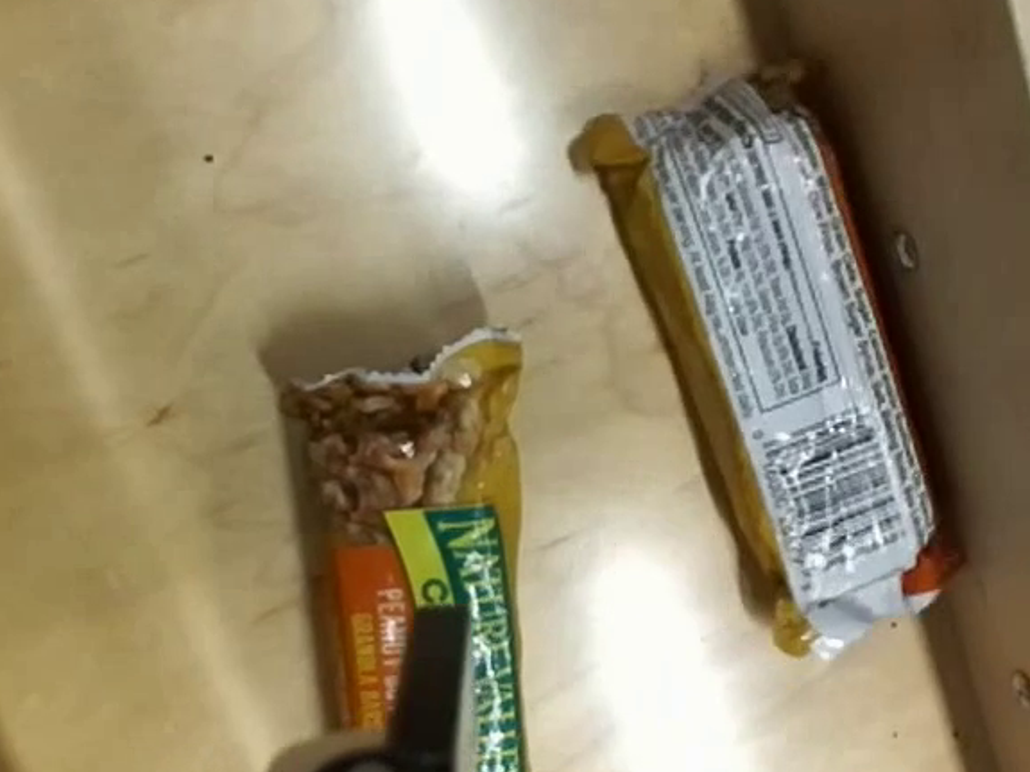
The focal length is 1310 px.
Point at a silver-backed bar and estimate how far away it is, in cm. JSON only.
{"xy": [787, 326], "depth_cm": 26.9}
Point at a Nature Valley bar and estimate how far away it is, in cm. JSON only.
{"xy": [405, 489], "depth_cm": 26.3}
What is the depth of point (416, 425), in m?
0.27
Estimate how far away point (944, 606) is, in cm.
31.5
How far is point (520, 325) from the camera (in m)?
0.29
